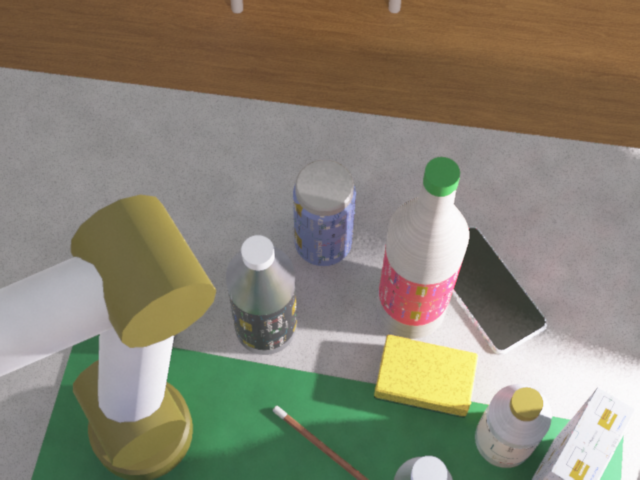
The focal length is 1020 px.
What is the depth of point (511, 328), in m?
1.115
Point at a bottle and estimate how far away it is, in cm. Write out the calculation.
Location: (513, 425)
Edge pixels: (487, 407), (537, 444)
Apparent size = √((537 - 487)² + (444 - 407)²) = 62 px
Real size ≈ 5.8 cm
Depth = focal length · real size / apparent size = 1020 · 5.8 / 62 = 95.4 cm
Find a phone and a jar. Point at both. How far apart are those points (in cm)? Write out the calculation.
Phone: at (495, 297), depth ≈ 113.0 cm
Jar: at (323, 212), depth ≈ 103.6 cm
Offset in the image plane ≈ 21.2 cm
Depth offset = 113.0 - 103.6 = 9.4 cm
Straight-line distance = √(offset in the image plane² + depth offset²) = √(21.2² + 9.4²) = 23.2 cm
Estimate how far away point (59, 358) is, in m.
1.104
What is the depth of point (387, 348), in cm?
107.7
